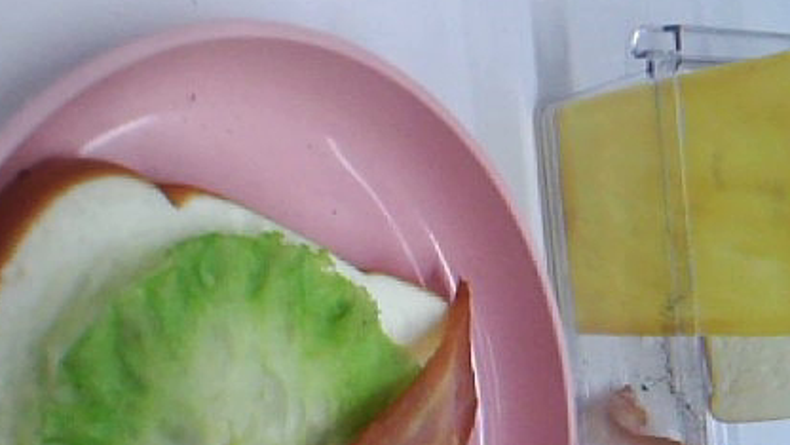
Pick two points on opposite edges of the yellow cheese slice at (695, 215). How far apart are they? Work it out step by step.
Real size ~ 7.9 cm
Endpoints: (679, 76), (710, 333)
Size in the image = sqrt((710 - 679)**2 + (333 - 76)**2) = 259 px
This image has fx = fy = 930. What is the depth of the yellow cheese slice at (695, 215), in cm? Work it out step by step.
Depth = focal length * real size / size in the image = 930 * 7.9 / 259 = 28.4 cm
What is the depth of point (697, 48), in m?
0.298
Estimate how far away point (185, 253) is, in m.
0.187
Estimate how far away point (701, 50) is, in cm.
29.8
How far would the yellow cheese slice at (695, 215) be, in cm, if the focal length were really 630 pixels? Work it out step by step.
Depth = focal length * real size / size in the image = 630 * 7.9 / 259 = 19.2 cm
